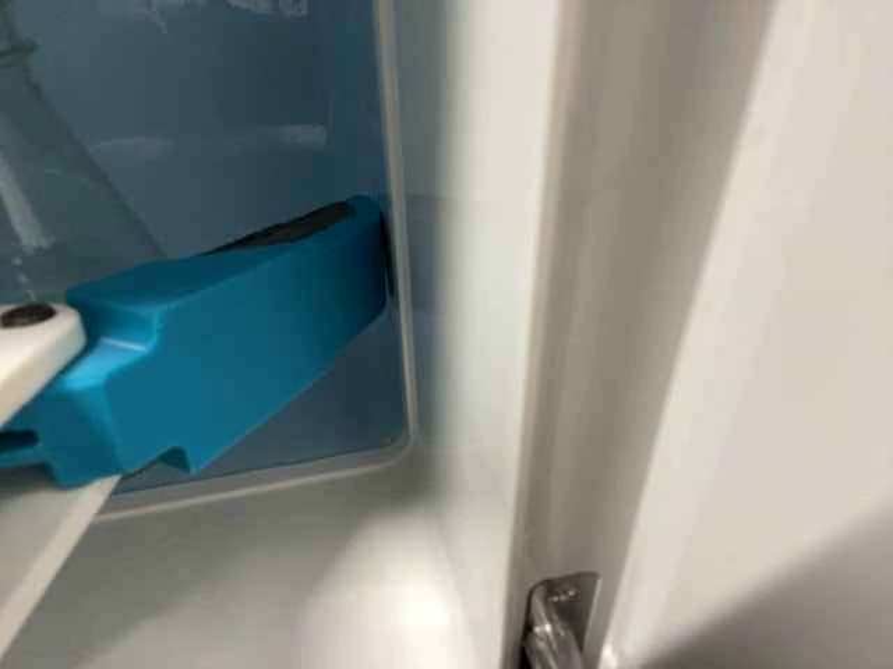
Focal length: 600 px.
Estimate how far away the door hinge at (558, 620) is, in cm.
9.5
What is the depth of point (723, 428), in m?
0.061
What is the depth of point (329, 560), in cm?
15.6
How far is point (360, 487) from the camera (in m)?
0.174
